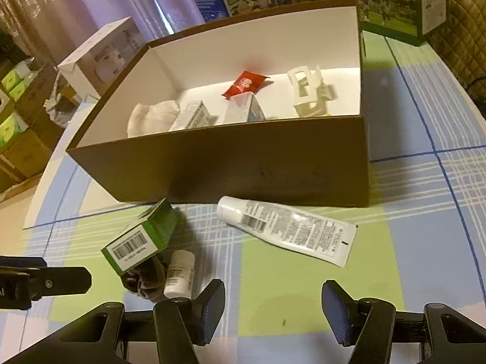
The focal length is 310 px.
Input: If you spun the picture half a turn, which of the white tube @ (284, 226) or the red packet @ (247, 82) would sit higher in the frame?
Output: the white tube
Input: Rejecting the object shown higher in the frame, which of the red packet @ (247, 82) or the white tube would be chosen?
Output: the white tube
